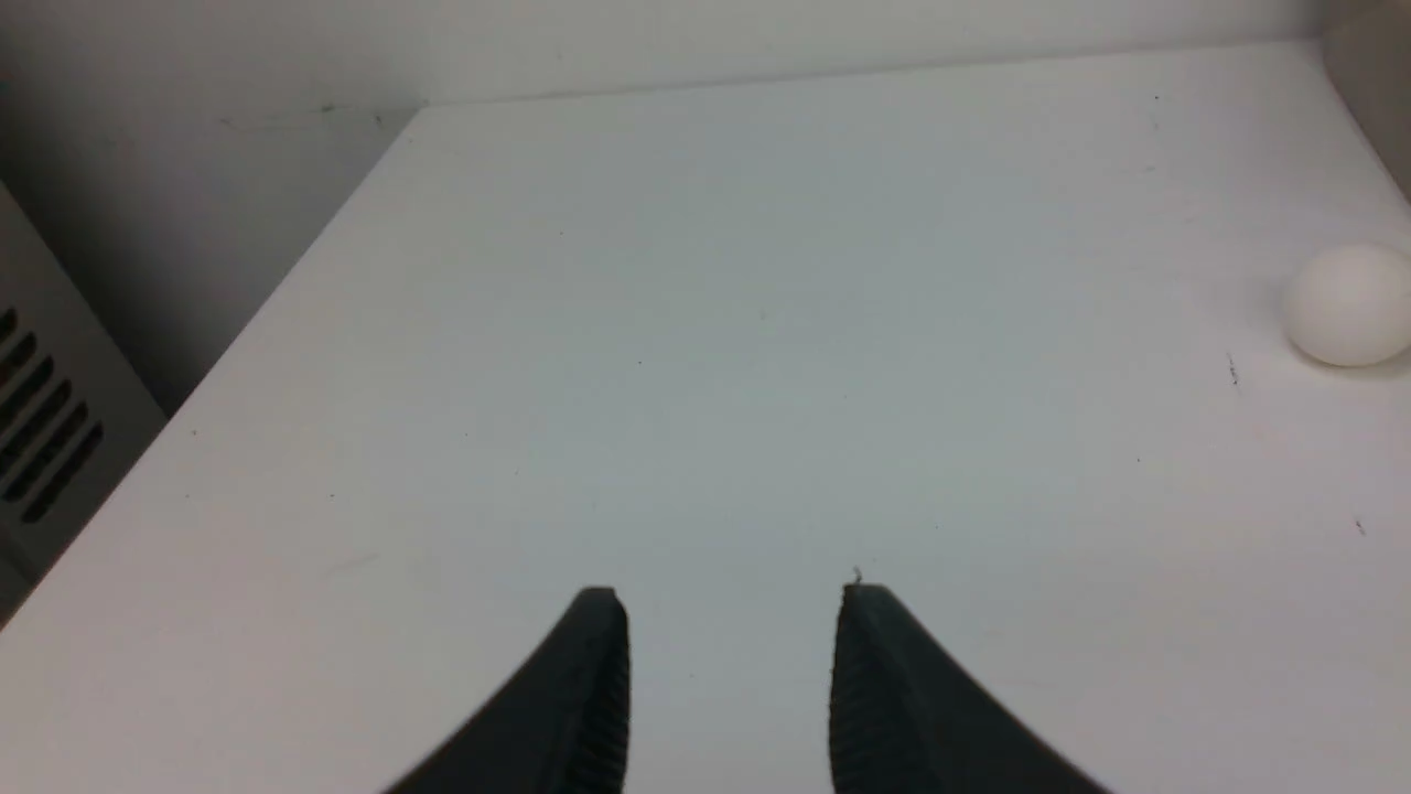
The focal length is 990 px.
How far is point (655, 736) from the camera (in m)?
0.263
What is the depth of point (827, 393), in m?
0.347
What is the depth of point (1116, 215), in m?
0.397
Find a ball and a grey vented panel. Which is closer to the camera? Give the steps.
Ball: at (1349, 303), depth ~ 31.2 cm
Grey vented panel: at (44, 441), depth ~ 69.8 cm
Depths: 31.2 < 69.8
Closer: ball
